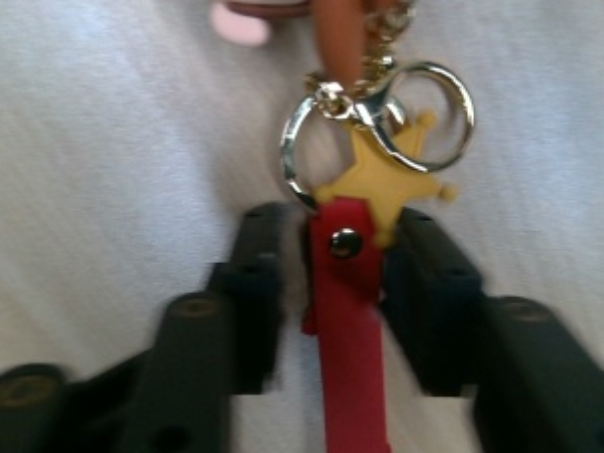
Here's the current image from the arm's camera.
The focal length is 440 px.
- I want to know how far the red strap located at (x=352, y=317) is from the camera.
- Around 0.094 m
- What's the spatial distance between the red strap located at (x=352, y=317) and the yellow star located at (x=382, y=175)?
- Around 0.031 m
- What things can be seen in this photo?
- A keychain with metal rings, a strap and a star charm lies on a pale cloth between black gripper fingers, with part of a brown and pink item at the top.
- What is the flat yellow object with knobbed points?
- A star-shaped charm
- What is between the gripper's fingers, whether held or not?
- The red strap of a keychain
